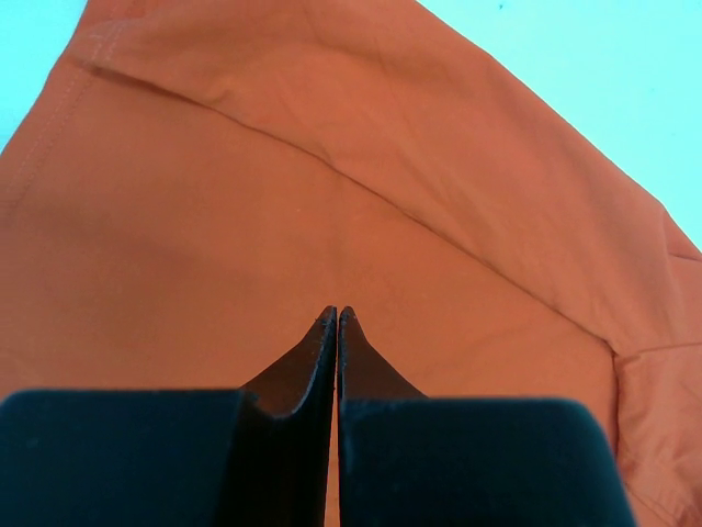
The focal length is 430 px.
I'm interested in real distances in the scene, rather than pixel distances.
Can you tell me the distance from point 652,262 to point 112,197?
336mm

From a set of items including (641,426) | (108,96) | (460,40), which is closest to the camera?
(108,96)

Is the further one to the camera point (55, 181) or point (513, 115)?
point (513, 115)

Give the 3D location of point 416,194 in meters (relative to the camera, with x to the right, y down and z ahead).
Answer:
(0.034, -0.043, 0.254)

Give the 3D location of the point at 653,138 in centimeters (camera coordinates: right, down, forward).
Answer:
(20.1, -8.7, 28.8)

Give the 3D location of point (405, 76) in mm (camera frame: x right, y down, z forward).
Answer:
(27, -109, 244)

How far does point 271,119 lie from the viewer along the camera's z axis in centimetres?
23.4

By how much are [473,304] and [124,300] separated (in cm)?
20.6

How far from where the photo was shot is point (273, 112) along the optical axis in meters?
0.234

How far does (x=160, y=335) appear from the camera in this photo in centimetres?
24.0

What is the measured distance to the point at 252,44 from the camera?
0.744ft

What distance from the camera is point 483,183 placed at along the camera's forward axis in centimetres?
25.9

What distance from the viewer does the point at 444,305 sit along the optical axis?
26.9 cm

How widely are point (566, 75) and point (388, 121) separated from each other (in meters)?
0.123

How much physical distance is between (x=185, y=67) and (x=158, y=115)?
29 mm

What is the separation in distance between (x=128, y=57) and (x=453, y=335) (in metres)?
0.241

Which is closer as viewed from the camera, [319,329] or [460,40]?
[319,329]

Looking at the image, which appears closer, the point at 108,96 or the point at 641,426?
the point at 108,96

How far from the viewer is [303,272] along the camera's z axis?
24.9cm

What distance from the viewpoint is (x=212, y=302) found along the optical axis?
0.242 metres

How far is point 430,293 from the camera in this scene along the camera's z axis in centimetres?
26.6

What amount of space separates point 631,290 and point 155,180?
0.307 meters

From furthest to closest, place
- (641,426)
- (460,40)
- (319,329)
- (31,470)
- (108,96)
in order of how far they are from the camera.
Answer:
(641,426), (460,40), (108,96), (319,329), (31,470)
